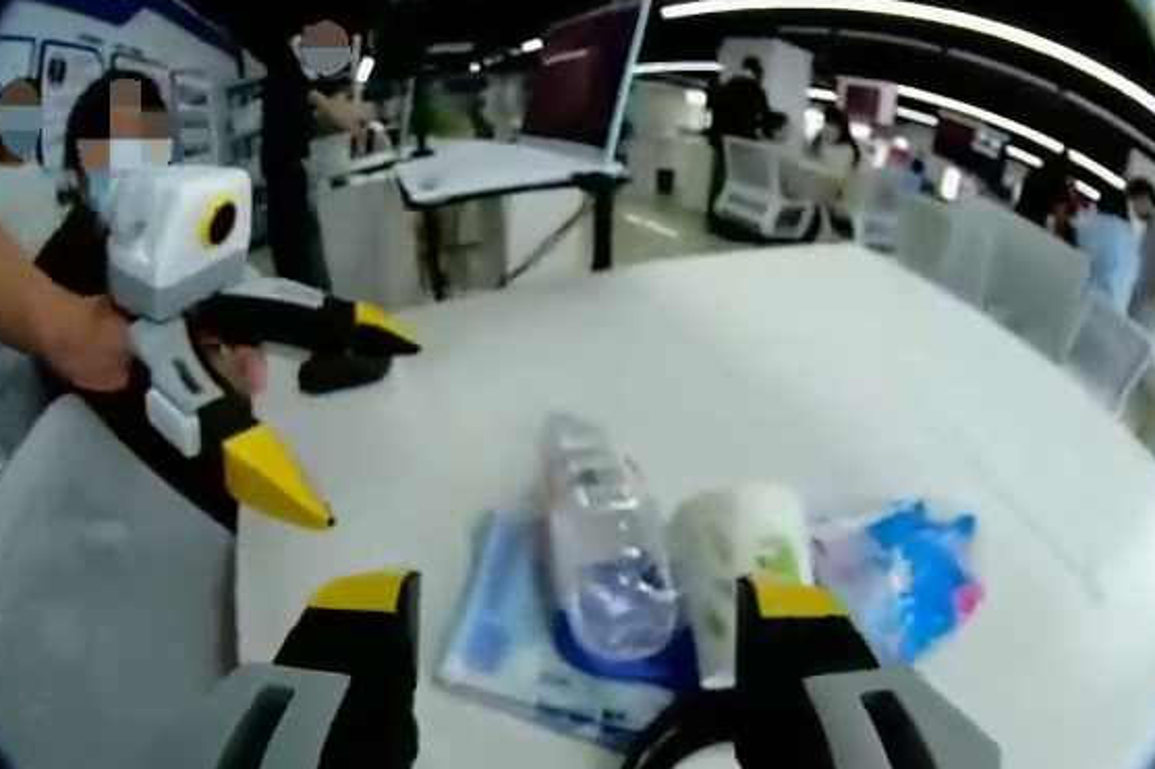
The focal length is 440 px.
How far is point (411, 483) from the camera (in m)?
0.281
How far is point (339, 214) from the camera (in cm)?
146.3
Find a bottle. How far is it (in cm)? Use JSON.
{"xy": [612, 573], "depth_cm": 17.5}
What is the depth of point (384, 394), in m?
0.362
